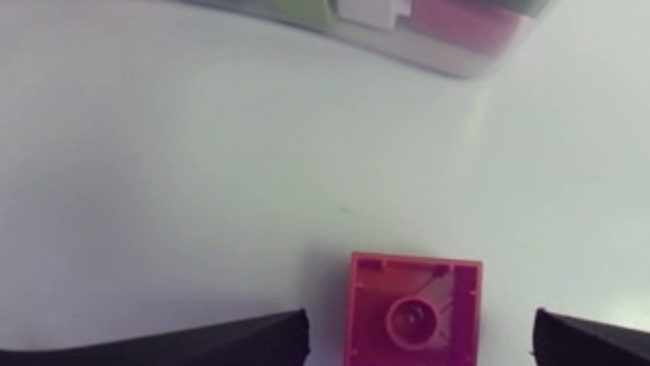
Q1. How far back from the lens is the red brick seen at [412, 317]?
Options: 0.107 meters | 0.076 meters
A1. 0.107 meters

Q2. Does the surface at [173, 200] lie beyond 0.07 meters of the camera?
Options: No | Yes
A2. Yes

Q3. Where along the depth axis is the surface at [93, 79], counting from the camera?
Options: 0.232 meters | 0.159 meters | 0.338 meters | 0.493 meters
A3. 0.159 meters

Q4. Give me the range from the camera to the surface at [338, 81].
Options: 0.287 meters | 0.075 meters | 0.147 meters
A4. 0.147 meters

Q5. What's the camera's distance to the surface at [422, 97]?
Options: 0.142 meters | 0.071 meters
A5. 0.142 meters

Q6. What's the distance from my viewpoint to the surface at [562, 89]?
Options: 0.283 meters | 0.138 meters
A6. 0.138 meters

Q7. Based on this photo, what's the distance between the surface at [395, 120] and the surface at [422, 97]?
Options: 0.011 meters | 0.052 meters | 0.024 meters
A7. 0.011 meters

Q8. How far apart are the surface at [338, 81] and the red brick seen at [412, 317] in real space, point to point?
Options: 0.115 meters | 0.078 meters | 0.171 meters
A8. 0.078 meters

